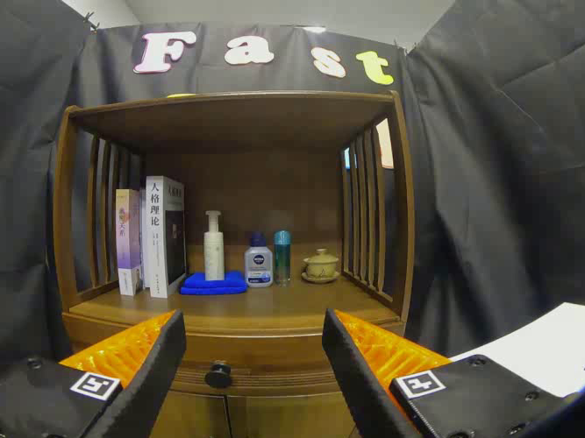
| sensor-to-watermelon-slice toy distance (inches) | Not in this picture. |
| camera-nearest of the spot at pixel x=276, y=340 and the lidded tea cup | spot at pixel x=276, y=340 |
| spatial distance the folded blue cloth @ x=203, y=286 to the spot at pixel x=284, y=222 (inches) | 11.3 |
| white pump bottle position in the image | x=214, y=246 |
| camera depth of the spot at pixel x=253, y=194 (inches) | 28.6 |
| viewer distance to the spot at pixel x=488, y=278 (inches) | 33.4 |
